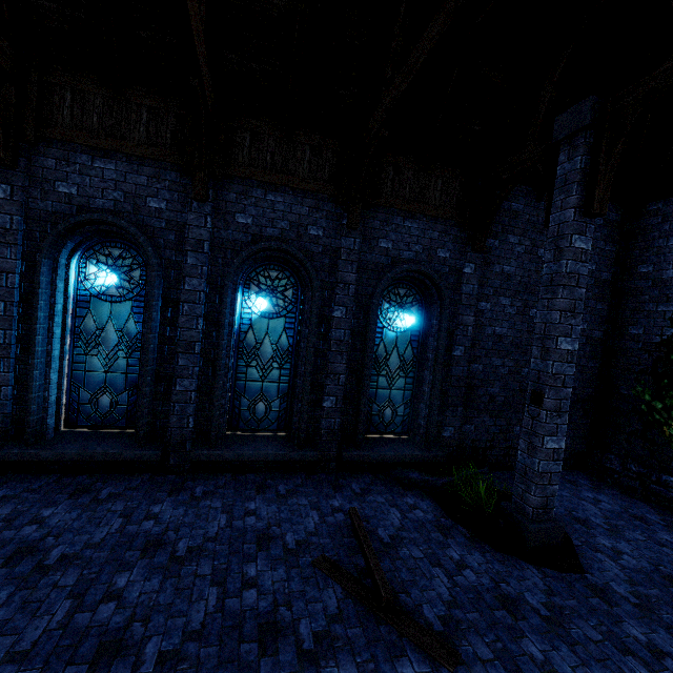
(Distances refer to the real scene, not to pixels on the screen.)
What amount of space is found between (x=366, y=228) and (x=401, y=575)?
618 centimetres

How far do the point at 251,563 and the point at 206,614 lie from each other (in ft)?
2.86

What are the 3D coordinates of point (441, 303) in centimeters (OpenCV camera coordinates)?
(238, -75, 765)

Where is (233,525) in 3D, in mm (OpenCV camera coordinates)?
(-1601, 2947, 5254)

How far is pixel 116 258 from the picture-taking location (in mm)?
6477

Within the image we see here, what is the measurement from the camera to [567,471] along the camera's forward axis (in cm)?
899

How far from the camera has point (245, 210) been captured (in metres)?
6.62

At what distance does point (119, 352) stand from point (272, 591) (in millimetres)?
5127

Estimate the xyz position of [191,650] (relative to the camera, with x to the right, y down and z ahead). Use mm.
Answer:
(-1412, 3064, 3285)

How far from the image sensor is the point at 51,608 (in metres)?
3.56

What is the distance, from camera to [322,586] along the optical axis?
4.25 meters

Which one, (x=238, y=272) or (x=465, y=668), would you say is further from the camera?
(x=238, y=272)

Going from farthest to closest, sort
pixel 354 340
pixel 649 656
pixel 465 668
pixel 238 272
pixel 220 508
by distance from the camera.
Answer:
pixel 354 340 → pixel 238 272 → pixel 220 508 → pixel 649 656 → pixel 465 668

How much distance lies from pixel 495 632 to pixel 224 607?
3.11 m

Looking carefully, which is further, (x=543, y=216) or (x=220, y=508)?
(x=543, y=216)

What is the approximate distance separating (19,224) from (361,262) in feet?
20.1

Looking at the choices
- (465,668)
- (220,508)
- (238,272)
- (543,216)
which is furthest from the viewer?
(543,216)

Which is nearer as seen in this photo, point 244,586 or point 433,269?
point 244,586

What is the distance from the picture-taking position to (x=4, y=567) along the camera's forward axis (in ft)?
13.2

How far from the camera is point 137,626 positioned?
3.47m

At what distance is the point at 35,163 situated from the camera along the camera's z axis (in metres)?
5.74

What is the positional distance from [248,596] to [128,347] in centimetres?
497

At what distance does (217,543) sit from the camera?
4816 mm
